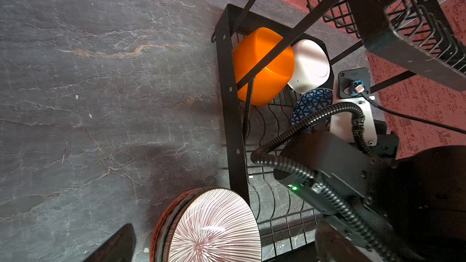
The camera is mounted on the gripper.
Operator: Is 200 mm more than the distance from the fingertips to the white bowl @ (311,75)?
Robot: No.
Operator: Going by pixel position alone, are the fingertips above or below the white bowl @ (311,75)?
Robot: Below.
